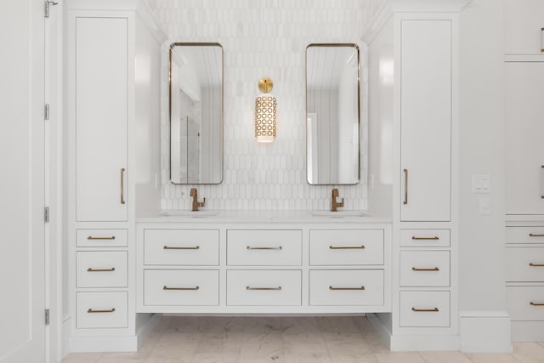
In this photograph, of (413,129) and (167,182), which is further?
(167,182)

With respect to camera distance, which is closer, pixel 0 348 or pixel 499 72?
pixel 0 348

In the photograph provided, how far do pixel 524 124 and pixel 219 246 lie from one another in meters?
2.45

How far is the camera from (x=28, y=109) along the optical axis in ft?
8.13

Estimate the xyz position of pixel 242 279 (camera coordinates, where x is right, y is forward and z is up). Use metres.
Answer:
(-0.21, 2.96, -0.69)

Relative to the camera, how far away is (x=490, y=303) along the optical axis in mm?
3006

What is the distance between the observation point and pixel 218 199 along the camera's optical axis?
12.1ft

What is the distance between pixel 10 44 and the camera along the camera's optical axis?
2.29 metres

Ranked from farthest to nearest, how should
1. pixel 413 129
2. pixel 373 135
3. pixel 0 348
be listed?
pixel 373 135 > pixel 413 129 > pixel 0 348

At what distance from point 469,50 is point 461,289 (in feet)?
5.60

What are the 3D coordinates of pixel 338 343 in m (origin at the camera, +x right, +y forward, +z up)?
(0.49, 3.09, -1.19)

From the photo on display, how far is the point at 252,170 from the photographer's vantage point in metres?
3.70

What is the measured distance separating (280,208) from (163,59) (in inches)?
65.3

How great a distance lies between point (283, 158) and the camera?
3.70m

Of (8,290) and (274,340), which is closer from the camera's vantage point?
(8,290)

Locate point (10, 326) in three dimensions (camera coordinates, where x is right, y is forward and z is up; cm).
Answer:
(-143, 229, -79)

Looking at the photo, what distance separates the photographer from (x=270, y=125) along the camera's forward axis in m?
3.60

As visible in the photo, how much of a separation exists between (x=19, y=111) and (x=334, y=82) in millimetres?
2405

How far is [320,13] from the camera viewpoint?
3.69 meters

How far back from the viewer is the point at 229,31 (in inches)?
145

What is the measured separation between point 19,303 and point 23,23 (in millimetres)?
1602

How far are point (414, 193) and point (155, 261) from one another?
1.89 meters

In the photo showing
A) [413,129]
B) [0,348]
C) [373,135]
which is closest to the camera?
[0,348]
